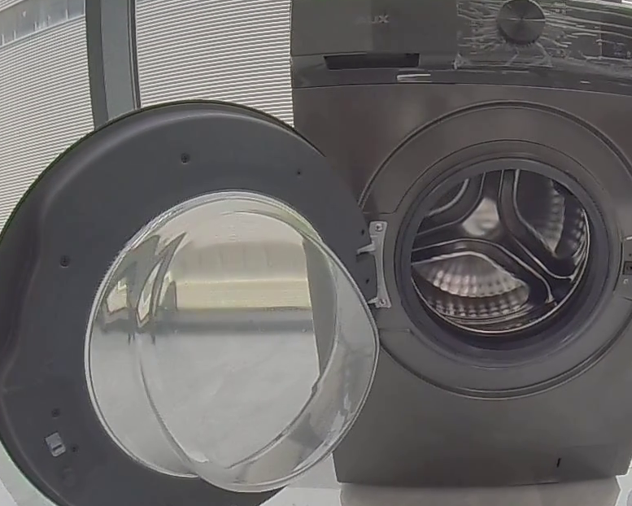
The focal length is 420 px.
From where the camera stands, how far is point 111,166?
0.333m

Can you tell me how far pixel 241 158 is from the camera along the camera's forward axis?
1.348 ft

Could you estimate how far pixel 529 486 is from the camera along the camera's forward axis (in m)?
0.672

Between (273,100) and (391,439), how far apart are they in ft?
3.487

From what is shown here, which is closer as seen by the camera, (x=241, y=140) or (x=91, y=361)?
(x=91, y=361)

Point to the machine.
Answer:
(505, 251)

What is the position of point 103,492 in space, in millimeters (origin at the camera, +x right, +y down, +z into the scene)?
(-207, 210, 348)

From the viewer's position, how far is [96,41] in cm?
124.0

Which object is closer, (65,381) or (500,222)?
(65,381)

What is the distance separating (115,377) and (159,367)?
0.042m

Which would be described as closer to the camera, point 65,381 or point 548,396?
point 65,381

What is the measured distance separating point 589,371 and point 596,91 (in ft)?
1.431

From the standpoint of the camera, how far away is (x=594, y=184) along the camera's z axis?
0.495m

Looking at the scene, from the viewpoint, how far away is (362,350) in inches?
17.81

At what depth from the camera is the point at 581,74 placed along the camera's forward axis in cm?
45.2

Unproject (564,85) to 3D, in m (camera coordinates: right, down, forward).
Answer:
(0.303, -0.226, 0.463)

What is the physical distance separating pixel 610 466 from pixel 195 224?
0.822m

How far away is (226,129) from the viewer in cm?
39.5
